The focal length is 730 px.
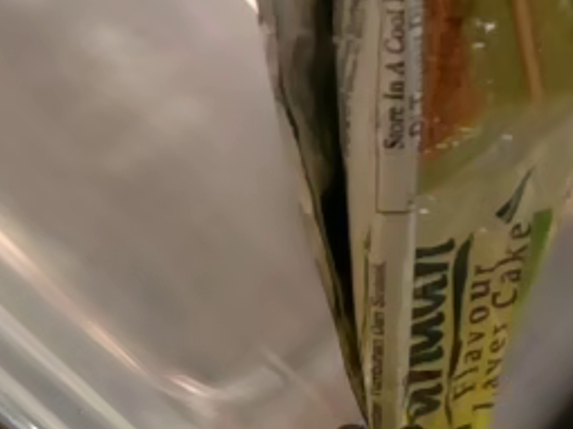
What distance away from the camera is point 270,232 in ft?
0.83

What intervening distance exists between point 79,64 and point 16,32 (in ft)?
0.07

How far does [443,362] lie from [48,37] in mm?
185

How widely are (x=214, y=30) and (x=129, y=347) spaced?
0.350 ft

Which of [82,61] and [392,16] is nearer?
[392,16]

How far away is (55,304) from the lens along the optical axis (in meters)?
0.24

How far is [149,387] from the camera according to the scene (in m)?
0.24

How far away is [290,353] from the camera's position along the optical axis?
0.25 meters

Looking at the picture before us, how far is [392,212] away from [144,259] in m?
0.18

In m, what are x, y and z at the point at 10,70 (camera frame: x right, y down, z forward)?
(-0.083, -0.044, 0.232)

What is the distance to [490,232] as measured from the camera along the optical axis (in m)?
0.09

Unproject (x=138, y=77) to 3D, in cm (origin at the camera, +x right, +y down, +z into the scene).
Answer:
(-4.7, -4.4, 24.1)

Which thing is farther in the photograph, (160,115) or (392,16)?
(160,115)

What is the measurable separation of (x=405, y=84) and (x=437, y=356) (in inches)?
1.54

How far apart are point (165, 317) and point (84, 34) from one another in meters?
0.09

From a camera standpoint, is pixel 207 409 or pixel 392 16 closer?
pixel 392 16

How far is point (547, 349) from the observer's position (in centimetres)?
28.1

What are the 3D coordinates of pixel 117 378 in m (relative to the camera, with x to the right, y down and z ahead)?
(-0.053, 0.052, 0.240)

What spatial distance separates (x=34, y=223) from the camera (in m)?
0.23

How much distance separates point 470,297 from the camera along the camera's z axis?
0.09m

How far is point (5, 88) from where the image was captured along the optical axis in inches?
9.12
